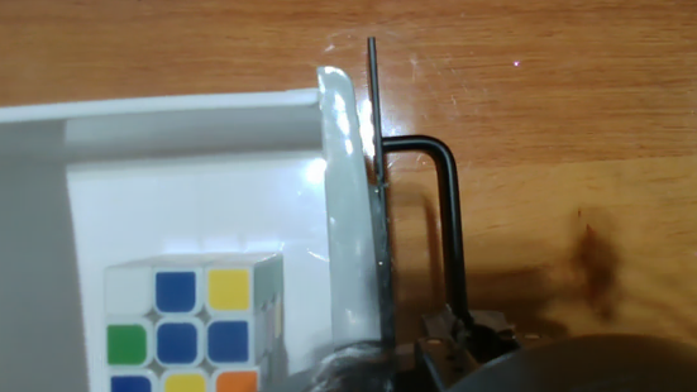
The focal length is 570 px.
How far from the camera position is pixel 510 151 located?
0.365 meters

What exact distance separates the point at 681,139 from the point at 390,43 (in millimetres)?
195

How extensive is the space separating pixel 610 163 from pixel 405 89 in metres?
0.139

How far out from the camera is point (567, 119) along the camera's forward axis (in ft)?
1.193

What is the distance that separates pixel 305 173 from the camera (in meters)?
0.259

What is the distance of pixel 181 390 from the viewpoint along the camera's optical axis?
0.722ft

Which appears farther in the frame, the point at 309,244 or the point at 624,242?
the point at 624,242

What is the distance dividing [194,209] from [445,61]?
0.636ft

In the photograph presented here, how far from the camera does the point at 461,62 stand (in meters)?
0.367

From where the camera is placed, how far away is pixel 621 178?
0.362 metres

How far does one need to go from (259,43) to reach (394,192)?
0.427ft

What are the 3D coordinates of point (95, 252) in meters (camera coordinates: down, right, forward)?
(0.027, -0.123, 0.283)

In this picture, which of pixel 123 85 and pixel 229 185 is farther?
pixel 123 85

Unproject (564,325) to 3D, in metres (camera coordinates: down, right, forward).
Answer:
(0.083, 0.138, 0.362)

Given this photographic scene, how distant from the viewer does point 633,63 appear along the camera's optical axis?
0.363 m

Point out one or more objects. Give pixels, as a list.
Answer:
- handle (447, 221)

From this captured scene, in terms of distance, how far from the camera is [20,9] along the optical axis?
38.2cm
